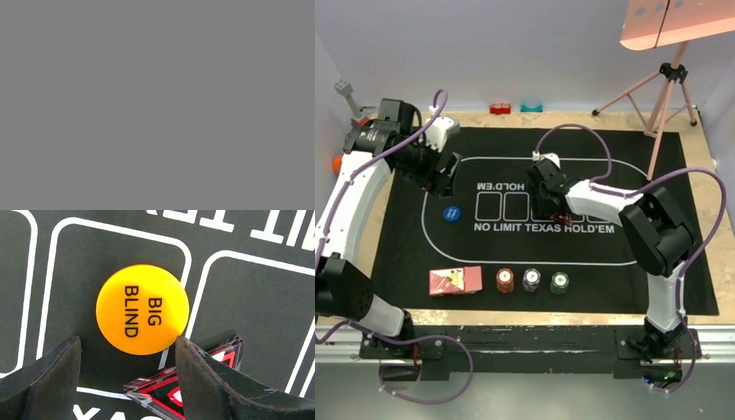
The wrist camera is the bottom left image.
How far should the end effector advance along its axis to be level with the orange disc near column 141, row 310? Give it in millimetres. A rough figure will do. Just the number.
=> 12
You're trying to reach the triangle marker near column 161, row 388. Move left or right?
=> right
